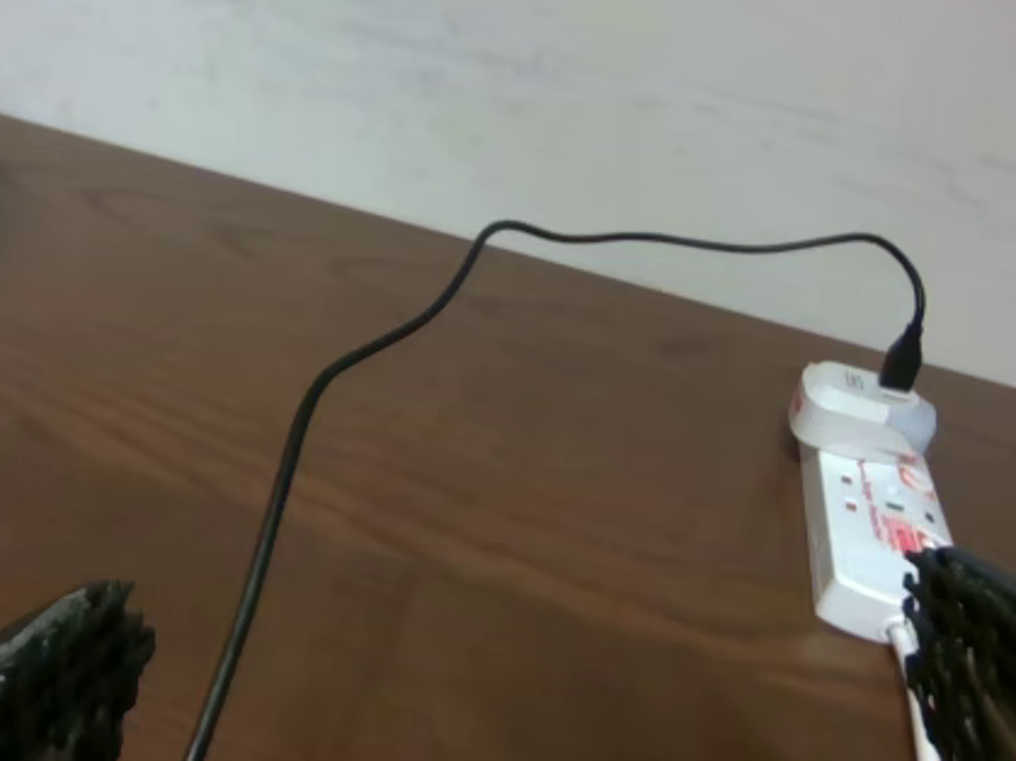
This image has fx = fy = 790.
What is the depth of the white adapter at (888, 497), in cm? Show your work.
True size ≈ 6.6 cm
Edge pixels: (807, 507), (934, 492)
Size in pixels = sqrt((934 - 807)^2 + (507 - 492)^2) = 128 px
Depth = focal length * true size / size in pixels = 790 * 6.6 / 128 = 40.7 cm
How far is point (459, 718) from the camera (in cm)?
27.2
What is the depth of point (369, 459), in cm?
38.5
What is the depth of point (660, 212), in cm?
60.1
